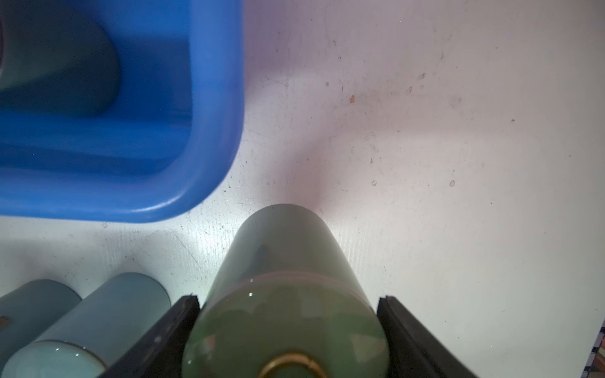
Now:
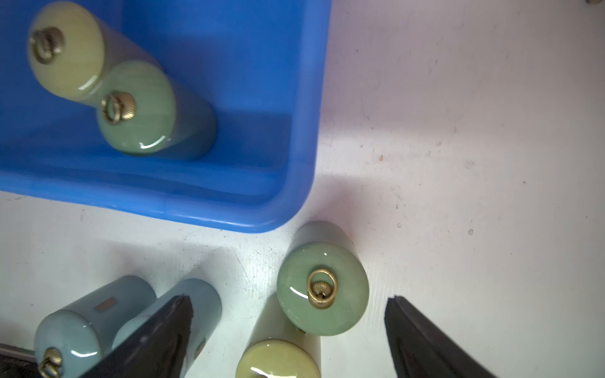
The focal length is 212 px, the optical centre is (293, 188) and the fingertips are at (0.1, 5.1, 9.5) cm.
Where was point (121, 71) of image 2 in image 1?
out of view
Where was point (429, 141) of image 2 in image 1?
[410, 74]
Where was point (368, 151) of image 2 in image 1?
[336, 91]
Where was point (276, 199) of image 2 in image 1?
[180, 160]
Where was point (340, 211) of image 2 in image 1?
[303, 172]
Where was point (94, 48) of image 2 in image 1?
out of view
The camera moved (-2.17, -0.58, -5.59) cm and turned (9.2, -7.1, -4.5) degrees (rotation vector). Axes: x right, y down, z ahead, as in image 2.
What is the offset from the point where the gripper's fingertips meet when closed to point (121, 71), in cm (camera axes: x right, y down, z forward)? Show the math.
Match in image 1: out of view, so can't triangulate
Estimated depth ≈ 19.0 cm
Right of the camera ≈ -15.4 cm
Down from the camera ≈ -9.8 cm
Offset = (right, down, depth) − fingertips = (-15.4, -9.8, 19.0) − (0.1, 5.1, 9.5) = (-15.5, -14.9, 9.5) cm
Would closing now pinch that exact spot? no
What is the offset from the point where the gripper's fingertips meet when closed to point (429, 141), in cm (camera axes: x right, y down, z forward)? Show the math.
Match in image 1: (410, 74)
Lens distortion: small, but non-square pixels can throw off triangulation
Estimated depth ≈ 24.3 cm
Right of the camera ≈ 15.6 cm
Down from the camera ≈ -5.0 cm
Offset = (right, down, depth) − fingertips = (15.6, -5.0, 24.3) − (0.1, 5.1, 9.5) = (15.5, -10.1, 14.8) cm
Would closing now pinch that exact spot? no
